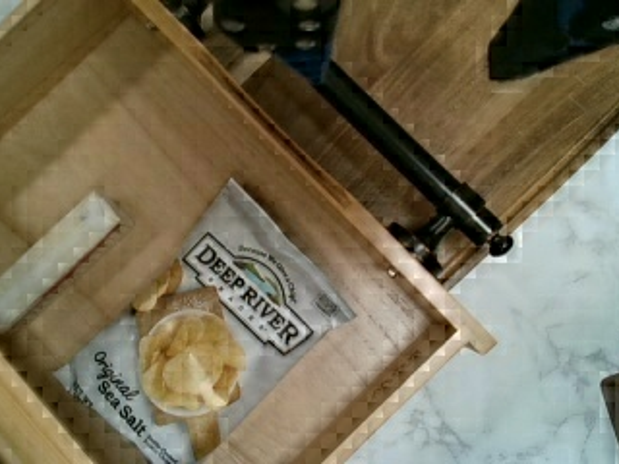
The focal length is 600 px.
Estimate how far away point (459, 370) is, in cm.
44.6
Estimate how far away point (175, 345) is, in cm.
40.4
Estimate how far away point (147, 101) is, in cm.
46.5
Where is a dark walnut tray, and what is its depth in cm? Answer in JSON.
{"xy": [529, 124], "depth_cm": 45.0}
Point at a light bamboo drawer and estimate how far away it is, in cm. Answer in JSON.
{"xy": [95, 145], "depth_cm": 46.5}
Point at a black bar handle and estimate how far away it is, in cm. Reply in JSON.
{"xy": [405, 153], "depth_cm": 38.2}
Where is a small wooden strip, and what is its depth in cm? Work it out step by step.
Pixel: (47, 260)
Edge pixels: (33, 246), (62, 277)
Size in the image = sqrt((62 - 33)^2 + (277 - 246)^2) = 42 px
True size ≈ 3.1 cm
Depth = focal length * true size / size in the image = 600 * 3.1 / 42 = 44.3 cm
